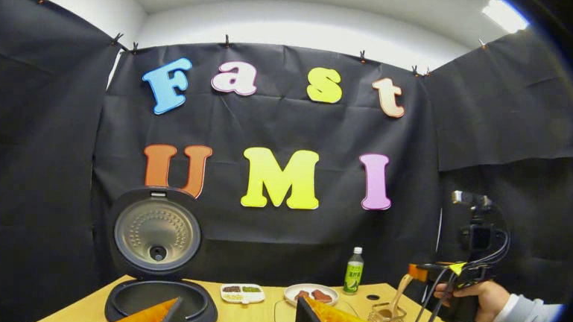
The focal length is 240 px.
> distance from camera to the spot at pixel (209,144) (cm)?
98.9 centimeters
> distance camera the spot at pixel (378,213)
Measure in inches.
38.6 inches
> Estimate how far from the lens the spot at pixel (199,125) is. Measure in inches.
39.7 inches
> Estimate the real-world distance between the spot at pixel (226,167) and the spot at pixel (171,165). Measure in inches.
9.6 inches
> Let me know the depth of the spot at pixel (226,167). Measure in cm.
97.2 centimeters
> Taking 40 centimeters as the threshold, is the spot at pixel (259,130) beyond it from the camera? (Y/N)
Y
